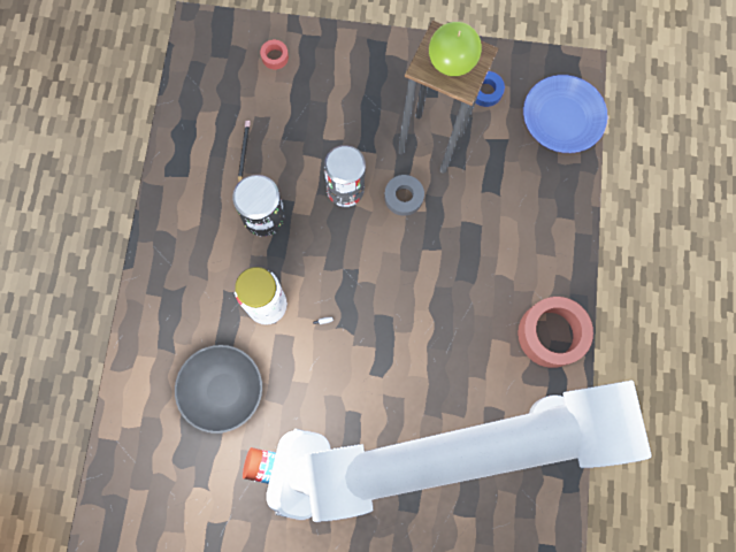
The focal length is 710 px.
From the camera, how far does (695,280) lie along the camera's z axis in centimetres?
204.4

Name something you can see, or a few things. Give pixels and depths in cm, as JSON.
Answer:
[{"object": "jar", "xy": [260, 294], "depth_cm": 105.4}, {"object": "can", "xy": [259, 205], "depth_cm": 112.6}]

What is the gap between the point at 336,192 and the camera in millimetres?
1178

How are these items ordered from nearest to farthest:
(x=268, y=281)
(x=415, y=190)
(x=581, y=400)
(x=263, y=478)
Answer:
(x=581, y=400) < (x=263, y=478) < (x=268, y=281) < (x=415, y=190)

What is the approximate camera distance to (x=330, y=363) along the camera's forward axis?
1.181 metres

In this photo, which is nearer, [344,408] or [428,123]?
[344,408]

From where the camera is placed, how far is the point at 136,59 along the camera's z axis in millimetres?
2167

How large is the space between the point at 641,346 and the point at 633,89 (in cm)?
79.9

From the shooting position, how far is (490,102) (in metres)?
1.278

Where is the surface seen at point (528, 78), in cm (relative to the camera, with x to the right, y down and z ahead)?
(29.7, -36.5, 130.7)

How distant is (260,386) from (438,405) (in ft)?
0.965

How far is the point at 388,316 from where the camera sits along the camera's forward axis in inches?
47.27

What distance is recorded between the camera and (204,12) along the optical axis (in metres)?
1.325

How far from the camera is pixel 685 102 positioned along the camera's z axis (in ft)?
7.125

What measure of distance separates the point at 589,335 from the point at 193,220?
27.46 inches

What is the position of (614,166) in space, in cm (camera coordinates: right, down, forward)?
(74.0, -33.0, 211.9)

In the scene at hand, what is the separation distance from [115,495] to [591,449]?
817 millimetres

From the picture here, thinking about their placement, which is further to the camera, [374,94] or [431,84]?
[374,94]
